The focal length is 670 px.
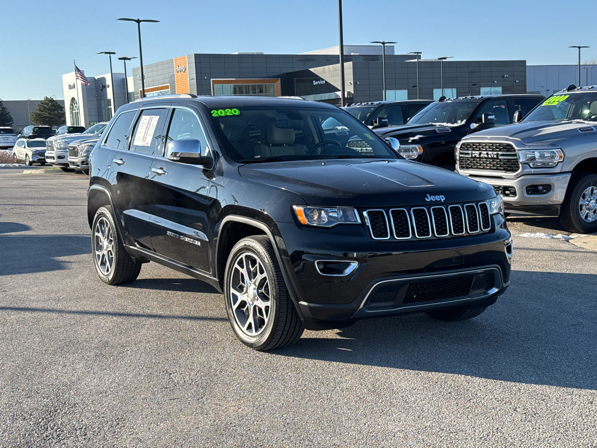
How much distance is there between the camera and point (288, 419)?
3.55m

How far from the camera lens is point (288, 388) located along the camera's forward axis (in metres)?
3.98

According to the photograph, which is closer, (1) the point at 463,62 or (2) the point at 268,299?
(2) the point at 268,299

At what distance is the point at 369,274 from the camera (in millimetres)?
4066

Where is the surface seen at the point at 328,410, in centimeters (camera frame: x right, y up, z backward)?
(16, -102, -366)

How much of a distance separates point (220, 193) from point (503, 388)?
231 centimetres

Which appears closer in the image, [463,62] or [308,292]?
[308,292]

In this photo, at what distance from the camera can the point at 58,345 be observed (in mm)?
4852

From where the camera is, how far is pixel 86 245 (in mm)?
9117

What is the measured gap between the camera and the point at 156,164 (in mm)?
5730

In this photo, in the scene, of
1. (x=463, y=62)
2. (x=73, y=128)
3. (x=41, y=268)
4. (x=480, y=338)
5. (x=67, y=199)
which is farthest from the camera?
(x=463, y=62)

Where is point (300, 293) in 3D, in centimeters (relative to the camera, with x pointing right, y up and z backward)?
(1, -43, -416)

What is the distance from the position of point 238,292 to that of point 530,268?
374 cm

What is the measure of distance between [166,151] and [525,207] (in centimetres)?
530

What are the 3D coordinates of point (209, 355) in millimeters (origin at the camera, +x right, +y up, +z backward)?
(-609, -898, -4578)

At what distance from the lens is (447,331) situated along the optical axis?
16.5ft

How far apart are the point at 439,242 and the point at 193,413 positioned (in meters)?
1.83

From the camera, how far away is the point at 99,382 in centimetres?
411

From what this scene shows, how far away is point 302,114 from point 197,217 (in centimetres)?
137

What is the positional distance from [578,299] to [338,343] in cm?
240

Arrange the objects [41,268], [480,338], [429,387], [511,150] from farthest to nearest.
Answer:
[511,150], [41,268], [480,338], [429,387]

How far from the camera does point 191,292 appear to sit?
6.38 m

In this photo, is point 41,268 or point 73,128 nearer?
point 41,268
